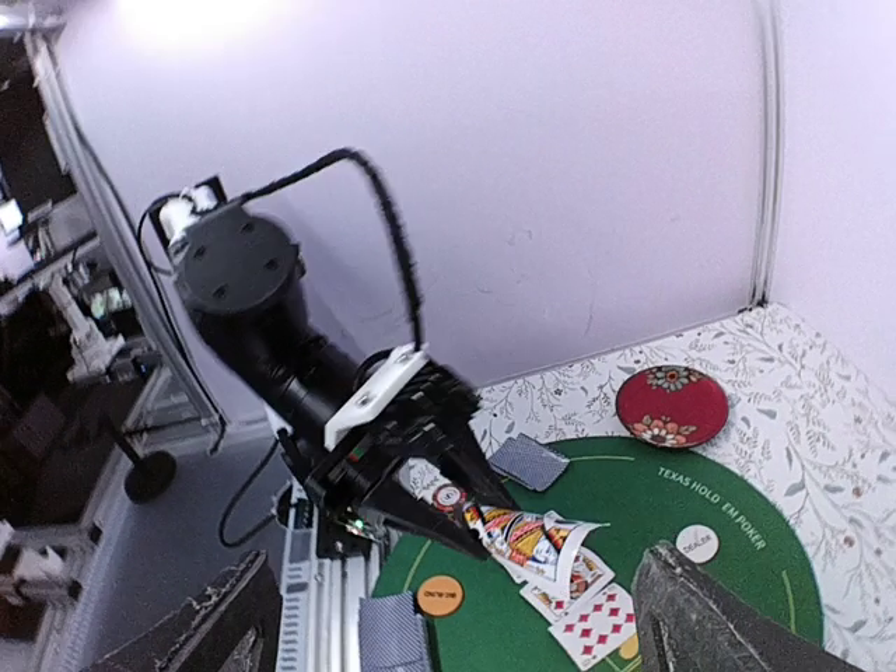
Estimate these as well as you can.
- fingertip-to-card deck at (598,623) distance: 15.6 in
